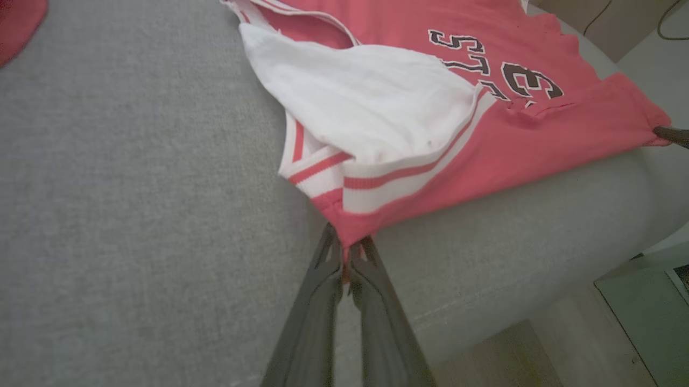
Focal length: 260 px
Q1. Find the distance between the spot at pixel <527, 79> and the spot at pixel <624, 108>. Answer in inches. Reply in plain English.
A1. The spot at pixel <527, 79> and the spot at pixel <624, 108> are 5.6 in apart.

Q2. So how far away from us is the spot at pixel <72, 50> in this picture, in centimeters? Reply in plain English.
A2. The distance from the camera to the spot at pixel <72, 50> is 12.2 cm.

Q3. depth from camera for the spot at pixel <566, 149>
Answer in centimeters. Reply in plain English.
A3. From the viewpoint of this photo, the spot at pixel <566, 149> is 20.2 cm away.

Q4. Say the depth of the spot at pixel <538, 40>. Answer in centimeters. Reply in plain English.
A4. The spot at pixel <538, 40> sits 30.7 cm from the camera.

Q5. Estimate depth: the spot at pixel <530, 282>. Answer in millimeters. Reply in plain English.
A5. The estimated depth of the spot at pixel <530, 282> from the camera is 192 mm.

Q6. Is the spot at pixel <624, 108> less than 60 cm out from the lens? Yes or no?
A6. yes

